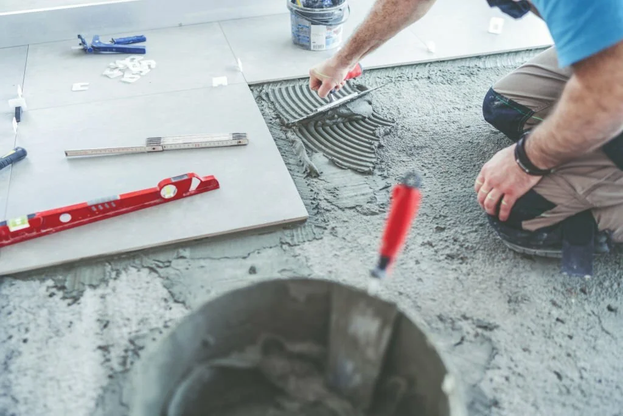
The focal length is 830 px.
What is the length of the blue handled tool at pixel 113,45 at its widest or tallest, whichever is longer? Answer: Roughly 0.19 m at its longest.
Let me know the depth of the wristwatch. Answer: The camera is 1.66 m from the wristwatch.
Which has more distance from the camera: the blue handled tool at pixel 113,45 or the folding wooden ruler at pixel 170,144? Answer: The blue handled tool sits farther back.
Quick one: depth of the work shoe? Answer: Its depth is about 1.73 m.
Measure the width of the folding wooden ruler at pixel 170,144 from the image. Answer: I'd estimate 0.03 m.
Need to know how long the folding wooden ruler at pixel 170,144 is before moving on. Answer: Approximately 0.44 m.
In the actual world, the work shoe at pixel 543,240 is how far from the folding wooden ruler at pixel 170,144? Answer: Somewhere around 0.89 m.
